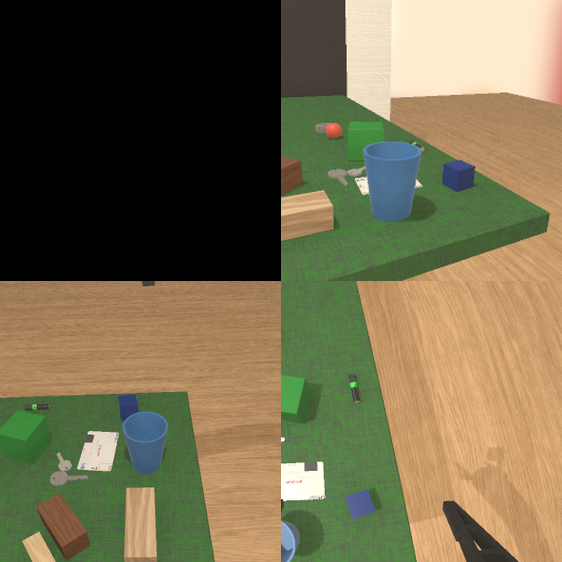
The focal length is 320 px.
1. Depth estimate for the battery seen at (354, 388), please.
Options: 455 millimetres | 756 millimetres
455 millimetres
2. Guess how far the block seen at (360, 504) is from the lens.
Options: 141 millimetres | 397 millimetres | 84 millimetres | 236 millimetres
397 millimetres
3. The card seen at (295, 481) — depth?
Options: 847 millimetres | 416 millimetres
416 millimetres
